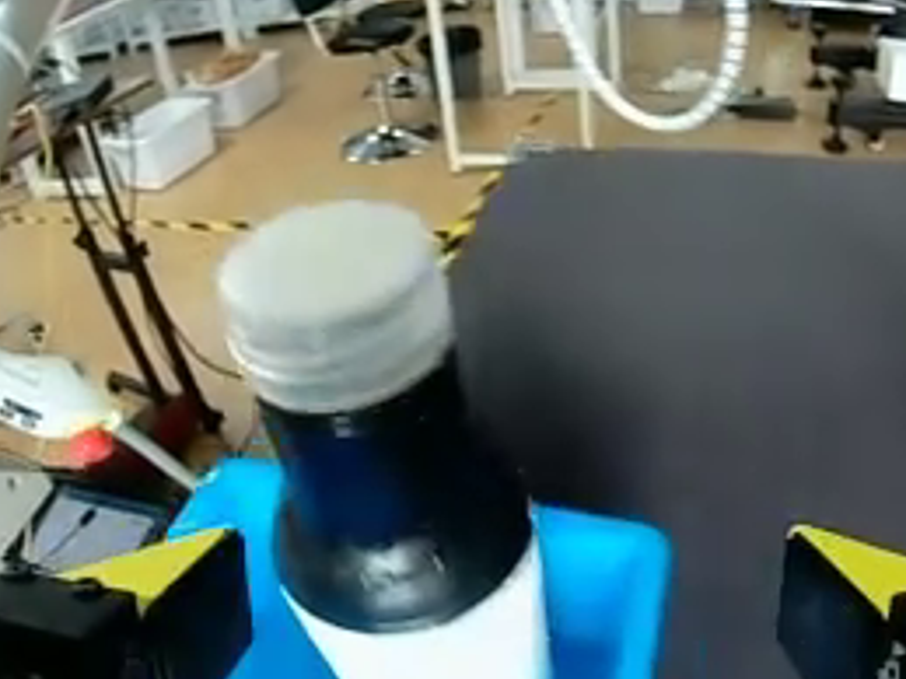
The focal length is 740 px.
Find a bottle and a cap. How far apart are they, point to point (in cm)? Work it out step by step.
Bottle: at (404, 523), depth ~ 13.3 cm
Cap: at (334, 288), depth ~ 11.5 cm
Offset across the image ~ 4.5 cm
Depth offset = 13.3 - 11.5 = 1.8 cm
Distance = sqrt(offset across the image**2 + depth offset**2) = sqrt(4.5**2 + 1.8**2) = 4.8 cm
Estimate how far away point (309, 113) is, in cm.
289.2
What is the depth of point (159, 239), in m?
2.157
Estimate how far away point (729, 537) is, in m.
0.300
